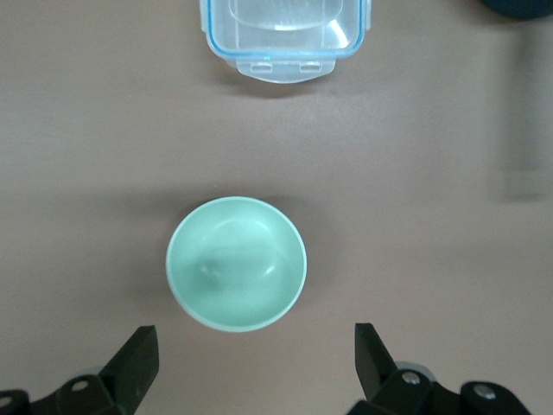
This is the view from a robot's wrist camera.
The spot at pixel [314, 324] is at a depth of 15 in.
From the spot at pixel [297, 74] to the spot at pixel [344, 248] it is 7 in.
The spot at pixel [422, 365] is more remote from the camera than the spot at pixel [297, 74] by 3 in.
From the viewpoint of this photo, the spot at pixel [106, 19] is 13 in away.
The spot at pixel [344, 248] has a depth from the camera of 14 in.
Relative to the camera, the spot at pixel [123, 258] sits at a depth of 14 in.
